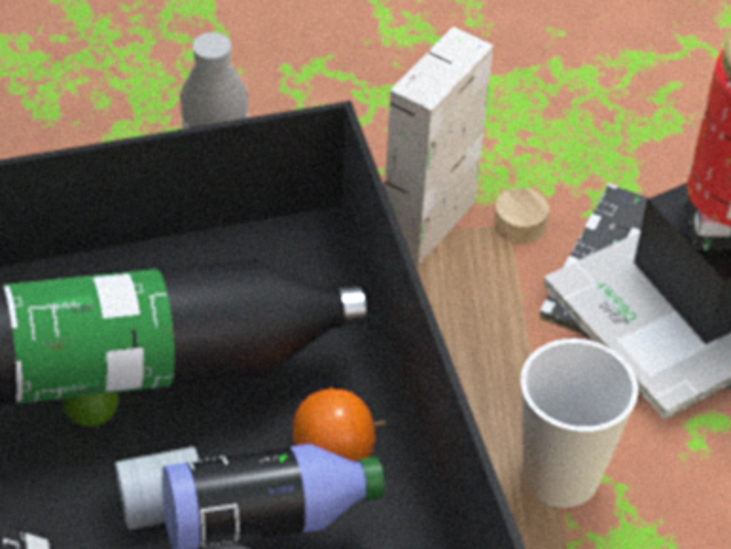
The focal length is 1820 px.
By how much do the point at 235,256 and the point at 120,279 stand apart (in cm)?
19.9

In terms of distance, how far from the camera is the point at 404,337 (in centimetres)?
142.2

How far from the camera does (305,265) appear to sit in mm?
1521

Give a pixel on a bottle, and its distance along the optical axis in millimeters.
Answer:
(262,495), 1256 millimeters

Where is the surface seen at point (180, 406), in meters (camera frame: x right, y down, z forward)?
(-0.144, 0.103, 1.420)

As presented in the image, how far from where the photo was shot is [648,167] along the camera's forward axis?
5.305 ft

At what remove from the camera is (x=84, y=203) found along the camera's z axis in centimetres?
148.1

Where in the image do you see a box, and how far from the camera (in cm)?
(714, 277), 140.7 cm

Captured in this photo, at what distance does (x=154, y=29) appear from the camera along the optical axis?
5.634 feet

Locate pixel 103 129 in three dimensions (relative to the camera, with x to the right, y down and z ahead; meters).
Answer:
(-0.235, -0.130, 1.626)

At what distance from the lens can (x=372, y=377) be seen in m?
1.45

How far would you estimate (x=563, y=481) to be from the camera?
1343mm

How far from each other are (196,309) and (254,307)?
0.145 feet

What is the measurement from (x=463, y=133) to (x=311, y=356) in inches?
8.58

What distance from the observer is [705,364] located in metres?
1.45
